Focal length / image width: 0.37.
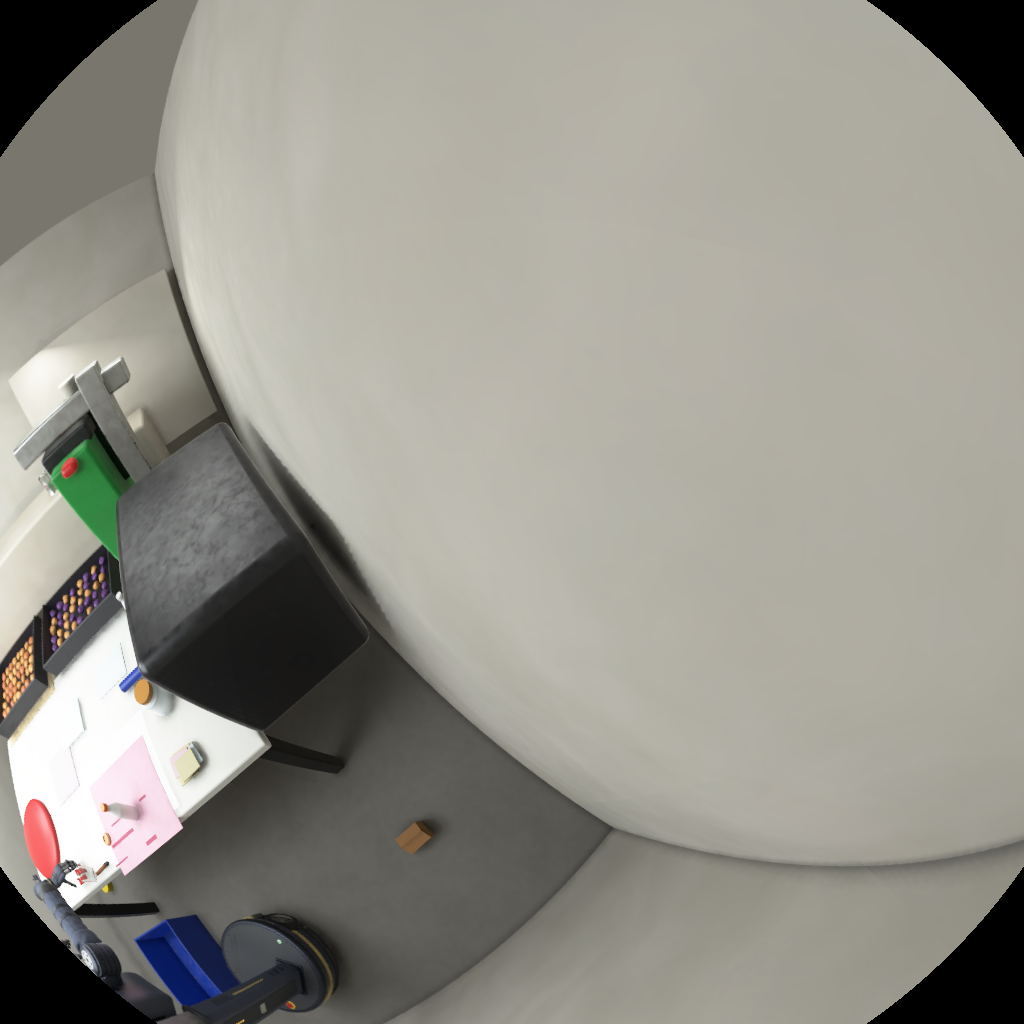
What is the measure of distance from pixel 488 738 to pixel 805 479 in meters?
1.81

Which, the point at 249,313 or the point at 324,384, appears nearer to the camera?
the point at 324,384

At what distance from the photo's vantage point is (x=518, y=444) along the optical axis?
0.21m

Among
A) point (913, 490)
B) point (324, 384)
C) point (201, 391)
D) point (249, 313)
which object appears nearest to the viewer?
point (913, 490)

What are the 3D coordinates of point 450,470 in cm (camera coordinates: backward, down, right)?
(-27.5, -3.1, -4.6)

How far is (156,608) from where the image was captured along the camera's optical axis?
54.2 centimetres

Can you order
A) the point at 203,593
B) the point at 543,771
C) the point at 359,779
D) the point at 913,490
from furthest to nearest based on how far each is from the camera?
the point at 359,779, the point at 543,771, the point at 203,593, the point at 913,490

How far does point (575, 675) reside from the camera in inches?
13.83

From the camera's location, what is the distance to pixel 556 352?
152 millimetres

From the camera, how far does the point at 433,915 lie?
92.5 cm

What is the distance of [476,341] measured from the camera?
0.18 m

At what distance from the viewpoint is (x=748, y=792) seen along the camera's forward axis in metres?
0.26

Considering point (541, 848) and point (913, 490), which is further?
point (541, 848)

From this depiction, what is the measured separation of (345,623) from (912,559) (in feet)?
3.59

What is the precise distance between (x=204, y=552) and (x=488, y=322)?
0.86m

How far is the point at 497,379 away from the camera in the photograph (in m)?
0.19

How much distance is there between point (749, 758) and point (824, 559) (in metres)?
0.23

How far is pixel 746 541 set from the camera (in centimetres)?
13.9

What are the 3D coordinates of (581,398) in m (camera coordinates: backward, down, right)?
(-0.158, -0.050, 0.031)

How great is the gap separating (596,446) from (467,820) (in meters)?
1.80

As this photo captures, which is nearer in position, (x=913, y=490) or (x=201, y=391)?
(x=913, y=490)

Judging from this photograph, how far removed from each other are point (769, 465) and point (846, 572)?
0.193 feet

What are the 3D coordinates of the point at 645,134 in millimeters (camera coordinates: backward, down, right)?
(-69, -118, 42)
